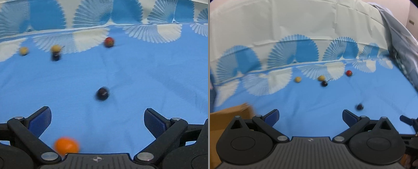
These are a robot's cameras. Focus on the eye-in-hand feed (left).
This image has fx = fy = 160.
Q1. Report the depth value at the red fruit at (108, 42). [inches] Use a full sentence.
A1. From where the picture was taken, the red fruit at (108, 42) is about 19 inches away.

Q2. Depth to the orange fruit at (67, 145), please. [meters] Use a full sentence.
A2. The distance from the camera to the orange fruit at (67, 145) is 0.24 meters.

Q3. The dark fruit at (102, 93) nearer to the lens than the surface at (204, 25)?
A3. yes

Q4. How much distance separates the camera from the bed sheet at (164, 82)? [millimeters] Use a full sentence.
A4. Relative to the camera, the bed sheet at (164, 82) sits at a depth of 378 millimeters.

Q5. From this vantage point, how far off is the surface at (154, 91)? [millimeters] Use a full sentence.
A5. The surface at (154, 91) appears at a camera distance of 359 millimeters.

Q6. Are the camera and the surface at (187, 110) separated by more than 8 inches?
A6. yes

